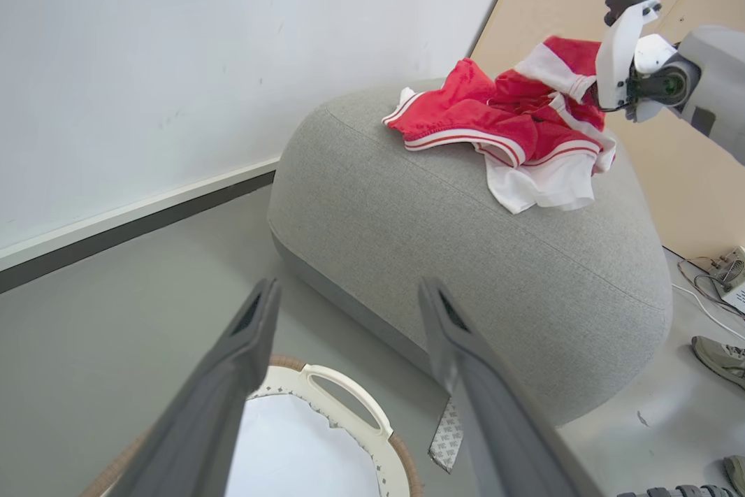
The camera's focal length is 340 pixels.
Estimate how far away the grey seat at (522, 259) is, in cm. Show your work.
Physical size ~ 53.8 cm
Edges: (280, 164), (672, 318)
Size in the image = sqrt((672 - 280)**2 + (318 - 164)**2) = 421 px
Distance = focal length * physical size / size in the image = 340 * 53.8 / 421 = 43.4 cm
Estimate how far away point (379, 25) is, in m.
0.838
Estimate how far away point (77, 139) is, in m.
0.443
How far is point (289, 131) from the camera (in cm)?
81.0
